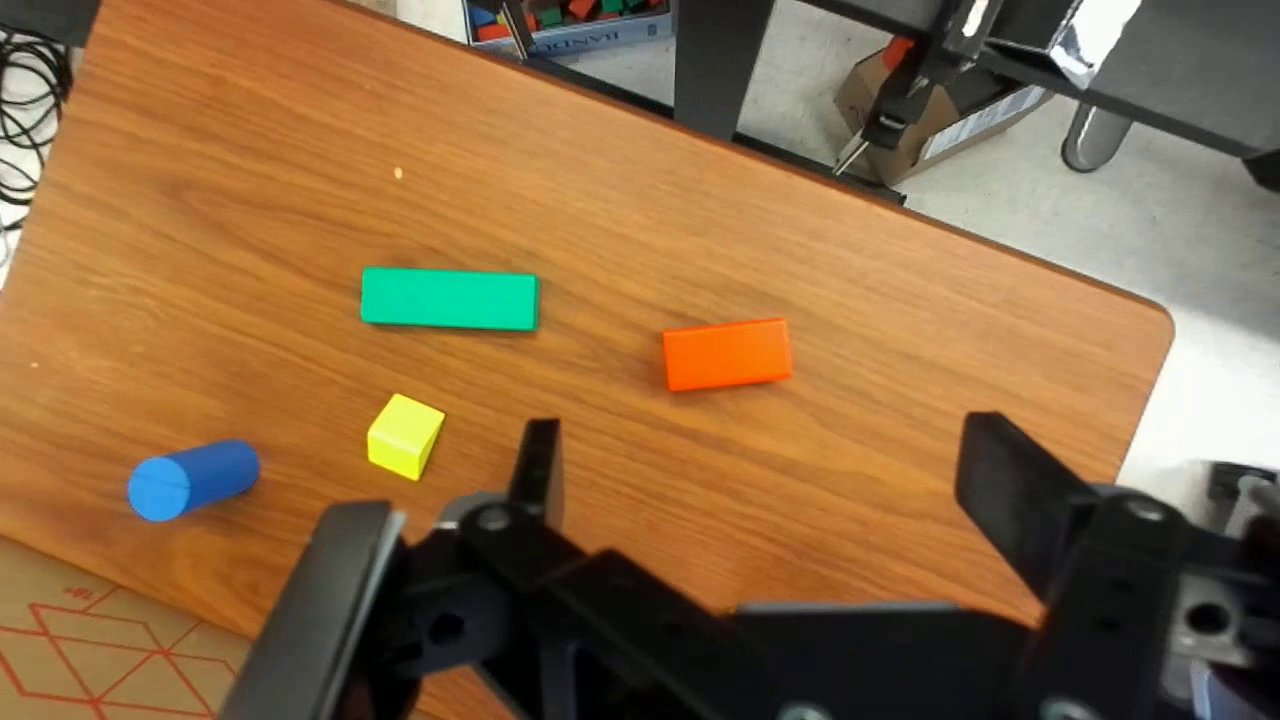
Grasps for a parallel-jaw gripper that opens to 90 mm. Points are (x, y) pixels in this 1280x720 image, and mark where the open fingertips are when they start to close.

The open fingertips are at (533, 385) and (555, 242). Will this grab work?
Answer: No

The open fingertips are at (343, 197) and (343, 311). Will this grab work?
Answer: No

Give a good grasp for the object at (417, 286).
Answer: [[452, 346], [457, 252]]

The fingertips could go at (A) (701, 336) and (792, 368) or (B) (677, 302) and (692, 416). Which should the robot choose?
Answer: B

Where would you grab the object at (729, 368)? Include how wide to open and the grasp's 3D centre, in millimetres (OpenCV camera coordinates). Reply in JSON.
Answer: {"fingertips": [[720, 304], [730, 404]], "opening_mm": 52, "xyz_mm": [45, -3, 379]}

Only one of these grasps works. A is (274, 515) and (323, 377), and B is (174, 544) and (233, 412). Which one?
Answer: B

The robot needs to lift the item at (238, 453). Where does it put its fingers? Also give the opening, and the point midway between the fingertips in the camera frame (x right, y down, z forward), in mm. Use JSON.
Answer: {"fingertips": [[189, 428], [214, 526]], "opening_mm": 51, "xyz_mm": [-218, 58, 366]}

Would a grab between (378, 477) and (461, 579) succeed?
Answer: No

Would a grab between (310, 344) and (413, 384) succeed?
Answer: No

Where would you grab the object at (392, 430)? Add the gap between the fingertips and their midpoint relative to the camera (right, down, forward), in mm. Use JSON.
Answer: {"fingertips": [[360, 421], [450, 457]], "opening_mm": 52, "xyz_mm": [-124, 42, 388]}

